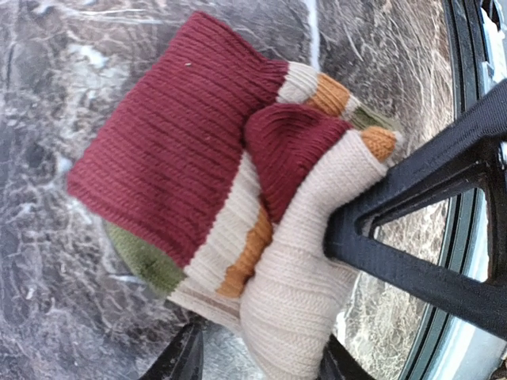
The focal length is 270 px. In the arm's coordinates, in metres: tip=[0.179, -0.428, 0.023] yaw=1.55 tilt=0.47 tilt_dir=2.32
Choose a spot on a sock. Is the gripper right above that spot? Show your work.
Sock: at (298, 289)
Spot straight below the gripper: (253, 335)
Error right in the image: about 0.007 m
Error up in the image: about 0.026 m
Image right, in the arm's axes = (cos(yaw), sin(yaw)) = (cos(1.55), sin(1.55)) = (0.021, 1.000)
Image up, in the arm's axes = (-sin(yaw), cos(yaw)) = (-1.000, 0.021)
Move = error right * image right + error up * image up = 0.007 * (0.021, 1.000) + 0.026 * (-1.000, 0.021) = (-0.026, 0.008) m
New position = tip + move = (0.179, -0.428) + (-0.026, 0.008) = (0.153, -0.420) m
Length of the move = sqrt((-0.026)^2 + 0.008^2) = 0.027 m
Lined up (within 0.02 m)? 0.027 >= 0.02, so no
